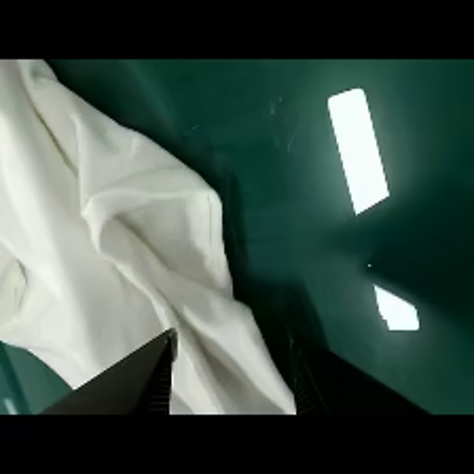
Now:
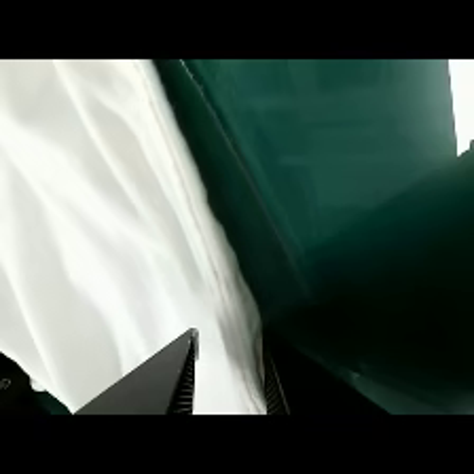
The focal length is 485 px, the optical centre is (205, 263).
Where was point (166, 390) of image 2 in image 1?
on the gripper
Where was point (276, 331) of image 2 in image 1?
moved
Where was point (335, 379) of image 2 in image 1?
on the gripper
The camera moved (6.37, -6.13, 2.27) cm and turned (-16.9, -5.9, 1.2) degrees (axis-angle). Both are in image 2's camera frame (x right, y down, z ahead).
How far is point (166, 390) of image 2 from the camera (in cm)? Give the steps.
In image 1: it moves with the camera, so can't triangulate
Depth by eye ≈ 12.3 cm
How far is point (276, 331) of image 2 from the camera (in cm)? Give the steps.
In image 1: it moved, so can't triangulate
Depth by eye ≈ 15.6 cm
